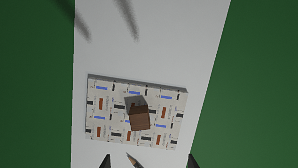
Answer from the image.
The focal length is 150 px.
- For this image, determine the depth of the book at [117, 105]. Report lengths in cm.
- ~27.3 cm
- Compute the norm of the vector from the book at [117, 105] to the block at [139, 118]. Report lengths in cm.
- ~5.5 cm
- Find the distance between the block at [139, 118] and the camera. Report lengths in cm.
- ~24.4 cm
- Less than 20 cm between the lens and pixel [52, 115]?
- No
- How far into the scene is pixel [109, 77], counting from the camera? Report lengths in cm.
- ~27.0 cm
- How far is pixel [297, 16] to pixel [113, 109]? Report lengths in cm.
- ~35.2 cm
